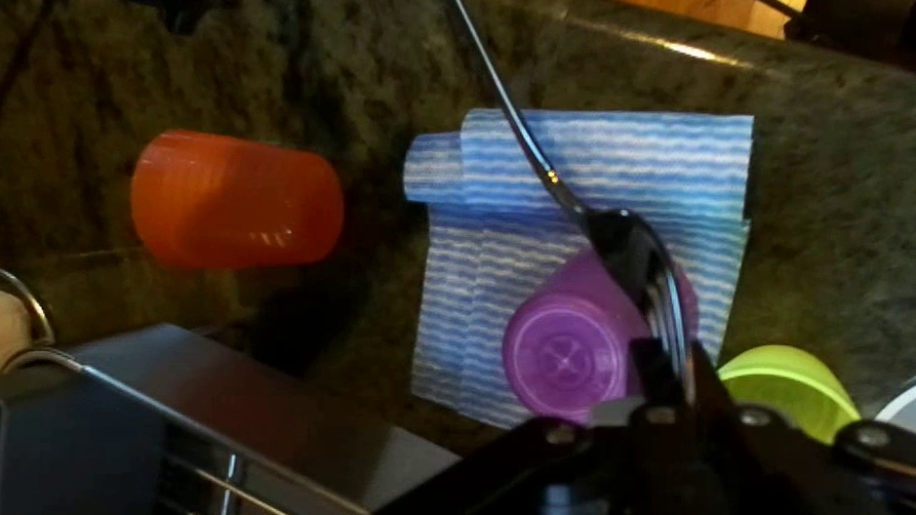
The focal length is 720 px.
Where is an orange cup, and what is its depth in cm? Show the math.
Location: (234, 198)
Endpoints: (237, 138), (237, 269)
Span in the image = 269 − 138 = 131 px
Actual span ≈ 6.8 cm
Depth = focal length × actual span / span in the image = 720 × 6.8 / 131 = 37.4 cm
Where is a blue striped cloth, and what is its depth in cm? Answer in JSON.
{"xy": [488, 321], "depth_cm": 37.6}
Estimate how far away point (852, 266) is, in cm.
31.4
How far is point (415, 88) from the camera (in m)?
0.37
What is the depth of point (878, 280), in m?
0.31
